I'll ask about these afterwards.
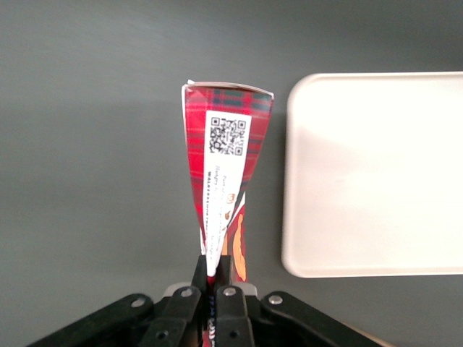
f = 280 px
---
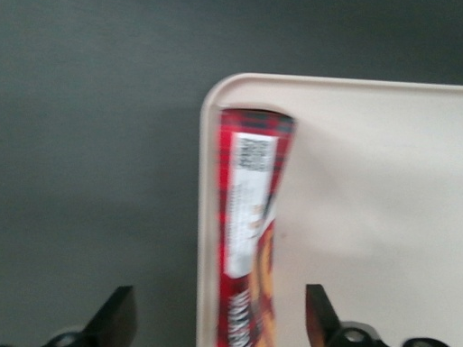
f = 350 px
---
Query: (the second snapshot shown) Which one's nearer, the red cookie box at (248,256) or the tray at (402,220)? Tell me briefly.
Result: the red cookie box
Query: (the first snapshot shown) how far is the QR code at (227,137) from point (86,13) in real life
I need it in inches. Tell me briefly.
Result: About 10.8 inches apart.
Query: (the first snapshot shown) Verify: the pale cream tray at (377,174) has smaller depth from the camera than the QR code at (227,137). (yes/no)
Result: No
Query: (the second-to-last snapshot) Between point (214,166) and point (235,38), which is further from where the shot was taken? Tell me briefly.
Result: I think point (235,38).
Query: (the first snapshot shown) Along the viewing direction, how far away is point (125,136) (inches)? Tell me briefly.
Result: Maybe 12.8 inches.
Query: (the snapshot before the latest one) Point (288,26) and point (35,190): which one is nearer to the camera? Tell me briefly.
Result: Point (288,26), I think.
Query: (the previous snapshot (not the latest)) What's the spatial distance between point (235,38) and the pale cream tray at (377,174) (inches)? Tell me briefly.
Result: Around 9.1 inches, point to point.
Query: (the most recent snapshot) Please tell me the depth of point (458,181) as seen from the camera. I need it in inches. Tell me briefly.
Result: It's about 10.8 inches away.
